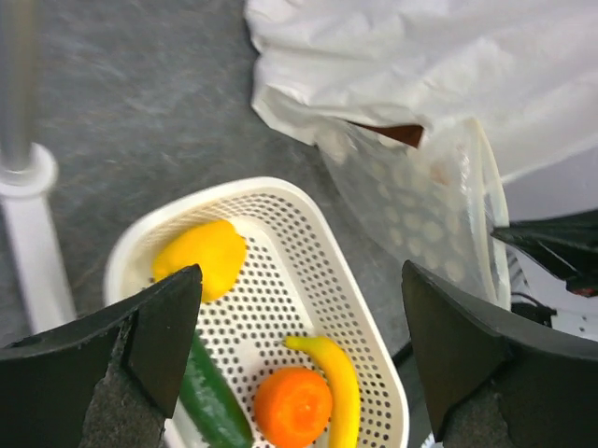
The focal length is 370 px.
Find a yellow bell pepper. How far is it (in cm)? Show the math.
Pixel: (212, 246)
Edge pixels: (171, 242), (239, 272)
Span in the image = √((239 - 171)² + (272 - 242)²) = 74 px
Actual span ≈ 7.4 cm
Depth = focal length × actual span / span in the image = 370 × 7.4 / 74 = 37.0 cm
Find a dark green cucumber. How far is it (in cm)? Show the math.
Pixel: (208, 400)
Edge pixels: (187, 411), (228, 387)
Span in the image = √((228 - 187)² + (411 - 387)²) = 48 px
Actual span ≈ 4.2 cm
Depth = focal length × actual span / span in the image = 370 × 4.2 / 48 = 32.4 cm
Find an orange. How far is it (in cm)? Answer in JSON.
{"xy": [293, 399], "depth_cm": 37.2}
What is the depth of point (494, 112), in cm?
38.7
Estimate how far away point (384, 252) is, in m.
0.60
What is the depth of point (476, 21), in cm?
37.0
